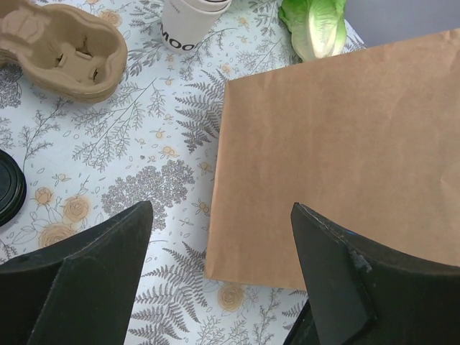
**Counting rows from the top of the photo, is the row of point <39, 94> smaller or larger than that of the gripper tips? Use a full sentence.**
The row number is smaller for point <39, 94>.

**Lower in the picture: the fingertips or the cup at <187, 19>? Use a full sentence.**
In the picture, the fingertips appear lower than the cup at <187, 19>.

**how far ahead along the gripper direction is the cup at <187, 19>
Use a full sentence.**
In the pointing direction, the distance still to close between the jaws and the cup at <187, 19> is 12.2 in.

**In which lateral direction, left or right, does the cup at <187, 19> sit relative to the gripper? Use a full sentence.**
With respect to the fingers, the cup at <187, 19> is located on the left.

